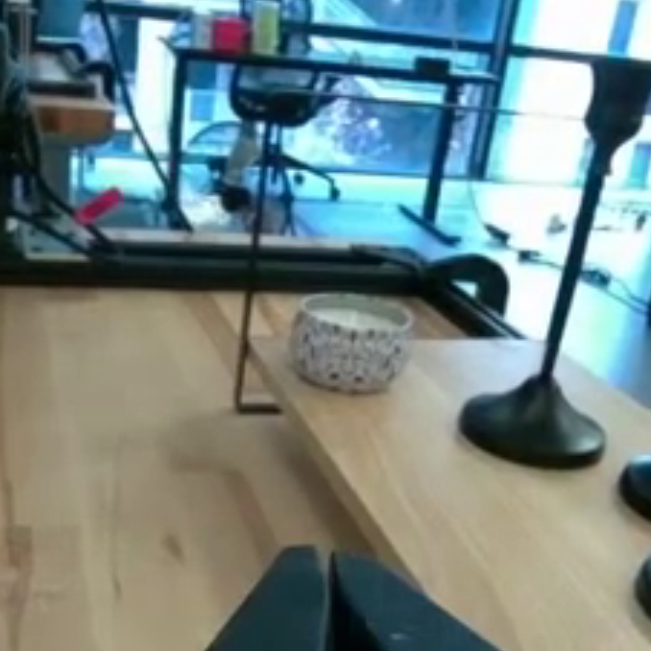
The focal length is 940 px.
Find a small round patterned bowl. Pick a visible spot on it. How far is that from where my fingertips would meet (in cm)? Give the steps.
Where the fingertips would meet: at (349, 603), depth ≈ 10.9 cm
Small round patterned bowl: at (355, 329), depth ≈ 46.6 cm
Ahead = object depth - fingertip depth = 46.6 - 10.9 = 35.7 cm
Right of the fingertips ≈ 3.7 cm
Down from the fingertips ≈ -7.5 cm
Straight-line distance = √(ahead² + right² + down²) = √(35.7² + 3.7² + (-7.5)²) = 36.7 cm
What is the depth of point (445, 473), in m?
0.404
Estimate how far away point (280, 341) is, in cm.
53.4
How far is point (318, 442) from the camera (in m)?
0.420
